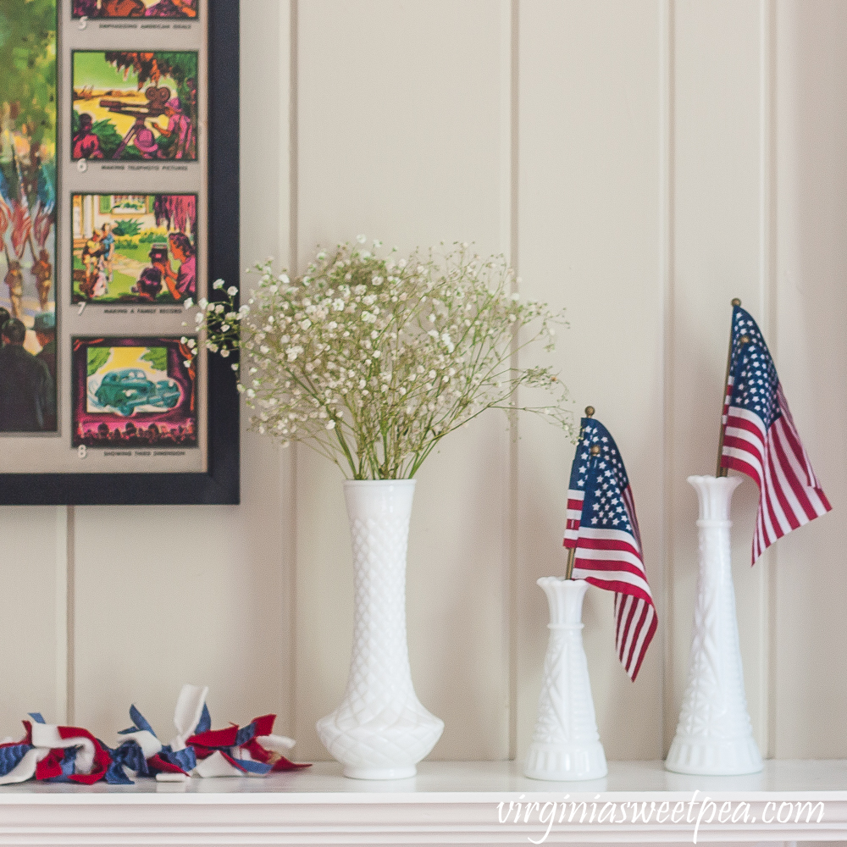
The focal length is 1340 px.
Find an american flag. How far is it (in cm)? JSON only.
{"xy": [610, 539], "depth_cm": 99.6}
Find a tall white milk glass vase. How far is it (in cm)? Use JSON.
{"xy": [713, 654], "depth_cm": 98.9}
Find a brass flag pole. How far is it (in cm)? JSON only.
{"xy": [725, 385], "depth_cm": 104.3}
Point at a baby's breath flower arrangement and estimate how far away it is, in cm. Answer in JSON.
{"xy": [381, 351], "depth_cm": 98.4}
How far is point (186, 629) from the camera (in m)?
1.047
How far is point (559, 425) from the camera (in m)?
1.054
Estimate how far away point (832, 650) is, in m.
1.047
